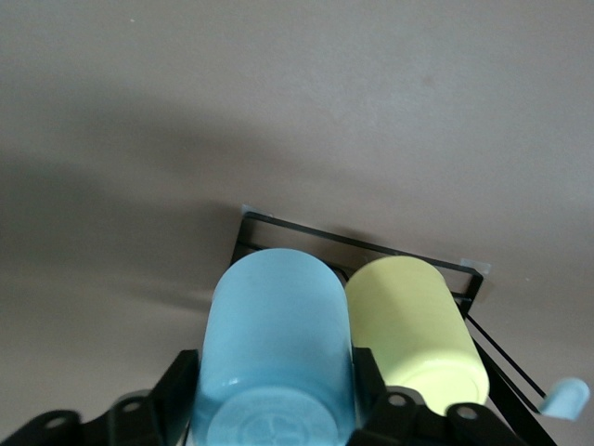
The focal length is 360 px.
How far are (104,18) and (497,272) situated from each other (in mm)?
394

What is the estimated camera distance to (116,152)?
0.285 meters

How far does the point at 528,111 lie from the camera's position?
11.72 inches

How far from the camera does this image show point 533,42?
11.04 inches

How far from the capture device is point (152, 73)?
26.9 cm

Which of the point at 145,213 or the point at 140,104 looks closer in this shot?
the point at 140,104

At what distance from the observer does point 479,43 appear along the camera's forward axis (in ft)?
0.912

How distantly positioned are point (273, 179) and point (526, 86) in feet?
0.725

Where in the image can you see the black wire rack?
(306, 231)

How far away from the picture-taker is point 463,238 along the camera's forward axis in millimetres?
332

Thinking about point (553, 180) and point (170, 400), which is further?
point (553, 180)

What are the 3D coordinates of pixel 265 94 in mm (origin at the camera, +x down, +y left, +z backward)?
(-103, 26, -279)

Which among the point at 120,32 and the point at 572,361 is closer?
the point at 120,32

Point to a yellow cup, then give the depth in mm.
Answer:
(414,321), 212 mm

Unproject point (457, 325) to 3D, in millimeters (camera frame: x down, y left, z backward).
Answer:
(60, -96, -217)

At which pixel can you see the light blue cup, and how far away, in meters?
[278,315], 0.141 meters

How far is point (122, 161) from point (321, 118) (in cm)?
16.3

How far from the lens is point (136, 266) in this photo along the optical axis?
1.043ft

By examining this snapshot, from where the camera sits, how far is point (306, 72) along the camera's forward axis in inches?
10.87

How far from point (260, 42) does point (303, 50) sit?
3.2 cm
